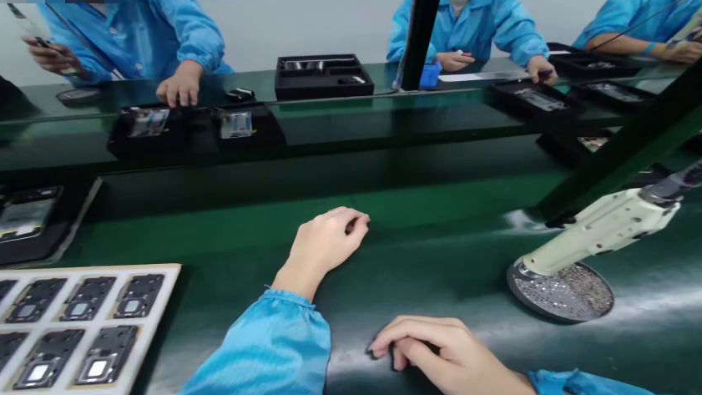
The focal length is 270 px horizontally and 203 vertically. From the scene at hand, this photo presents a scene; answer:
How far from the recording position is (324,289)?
0.336 metres

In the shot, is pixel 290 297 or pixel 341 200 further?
pixel 341 200

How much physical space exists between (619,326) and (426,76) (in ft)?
2.973

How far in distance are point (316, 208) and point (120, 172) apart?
16.86 inches

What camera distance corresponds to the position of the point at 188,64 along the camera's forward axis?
0.794 meters

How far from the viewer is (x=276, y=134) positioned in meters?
0.663

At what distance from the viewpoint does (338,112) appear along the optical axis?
897 millimetres

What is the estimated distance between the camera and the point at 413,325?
0.782 ft

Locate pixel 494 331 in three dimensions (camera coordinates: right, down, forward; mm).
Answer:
(170, 209, 298)

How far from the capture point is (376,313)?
1.028 feet

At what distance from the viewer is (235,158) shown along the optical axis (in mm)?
605

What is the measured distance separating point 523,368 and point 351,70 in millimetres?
1102

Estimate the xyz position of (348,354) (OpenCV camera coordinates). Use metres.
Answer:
(-0.002, 0.230, 0.273)

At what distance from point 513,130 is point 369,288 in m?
0.643

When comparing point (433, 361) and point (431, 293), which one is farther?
point (431, 293)

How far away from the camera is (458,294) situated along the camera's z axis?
33.8cm

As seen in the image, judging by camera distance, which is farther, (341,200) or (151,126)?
(151,126)

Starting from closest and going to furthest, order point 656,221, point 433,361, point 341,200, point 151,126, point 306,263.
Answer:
point 656,221 < point 433,361 < point 306,263 < point 341,200 < point 151,126

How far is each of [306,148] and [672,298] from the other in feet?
2.255

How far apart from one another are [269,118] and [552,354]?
2.597 ft

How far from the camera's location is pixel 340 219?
0.352m

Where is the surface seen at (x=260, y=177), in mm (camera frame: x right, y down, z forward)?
(-182, -52, 549)

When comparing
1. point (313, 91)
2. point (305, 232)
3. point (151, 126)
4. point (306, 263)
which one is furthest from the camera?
point (313, 91)
